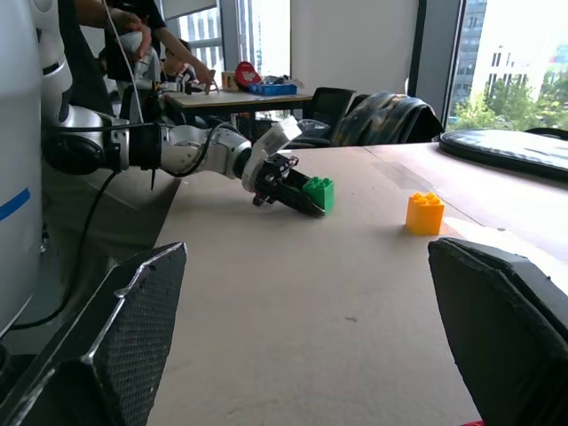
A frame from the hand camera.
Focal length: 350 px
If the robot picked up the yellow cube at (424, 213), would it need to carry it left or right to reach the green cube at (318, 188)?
left

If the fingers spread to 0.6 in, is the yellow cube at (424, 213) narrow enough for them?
no

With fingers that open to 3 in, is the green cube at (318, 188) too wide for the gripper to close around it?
no

